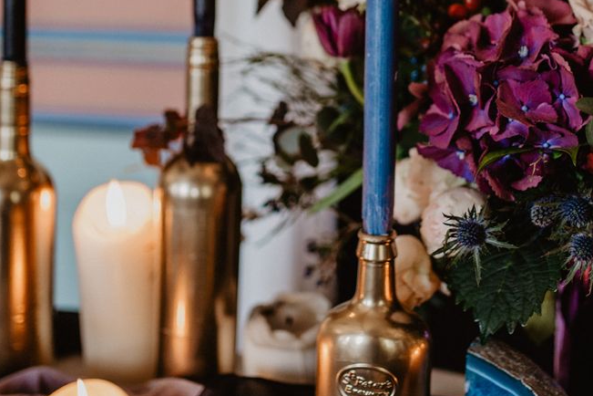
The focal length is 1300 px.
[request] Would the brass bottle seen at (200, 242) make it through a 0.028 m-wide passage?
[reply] no
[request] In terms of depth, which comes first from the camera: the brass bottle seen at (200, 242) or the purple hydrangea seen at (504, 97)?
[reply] the purple hydrangea
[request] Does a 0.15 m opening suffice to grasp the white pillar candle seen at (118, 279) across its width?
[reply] yes
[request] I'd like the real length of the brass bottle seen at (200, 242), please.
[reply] 0.301 m
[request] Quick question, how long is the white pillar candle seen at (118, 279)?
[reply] 0.187 m
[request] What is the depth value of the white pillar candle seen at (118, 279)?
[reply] 1.219 m
